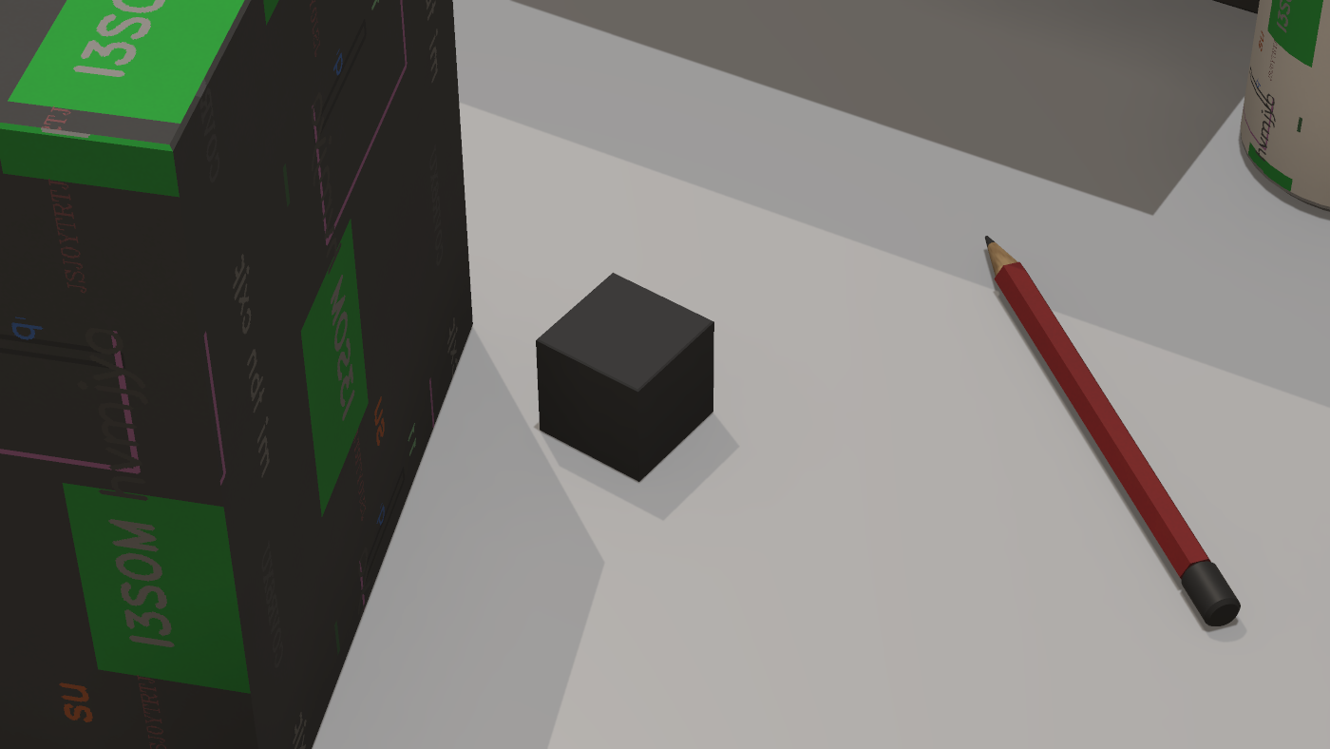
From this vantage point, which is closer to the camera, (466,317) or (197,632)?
(197,632)

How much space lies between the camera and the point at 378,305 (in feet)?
2.34

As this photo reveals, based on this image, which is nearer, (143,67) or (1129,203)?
(143,67)

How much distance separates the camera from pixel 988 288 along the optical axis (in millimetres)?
826

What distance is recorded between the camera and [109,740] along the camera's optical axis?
673mm

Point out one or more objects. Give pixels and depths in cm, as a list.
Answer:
- block (625, 375): 75.5 cm

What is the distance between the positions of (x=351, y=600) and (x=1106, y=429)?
0.19m

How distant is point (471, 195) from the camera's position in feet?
2.80

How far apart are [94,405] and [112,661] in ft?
0.25

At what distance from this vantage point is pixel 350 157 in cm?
67.2

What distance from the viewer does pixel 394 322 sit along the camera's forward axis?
0.73m

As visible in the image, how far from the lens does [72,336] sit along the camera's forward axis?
0.59 m

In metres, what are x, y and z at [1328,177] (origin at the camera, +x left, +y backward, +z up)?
(-0.178, -0.836, 0.053)

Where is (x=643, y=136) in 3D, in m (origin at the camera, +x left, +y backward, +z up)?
(0.006, -0.873, 0.067)

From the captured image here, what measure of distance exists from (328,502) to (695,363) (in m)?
0.12

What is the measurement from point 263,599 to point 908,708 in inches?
6.21

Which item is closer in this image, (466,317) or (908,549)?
(908,549)

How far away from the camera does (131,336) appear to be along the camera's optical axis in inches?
23.13
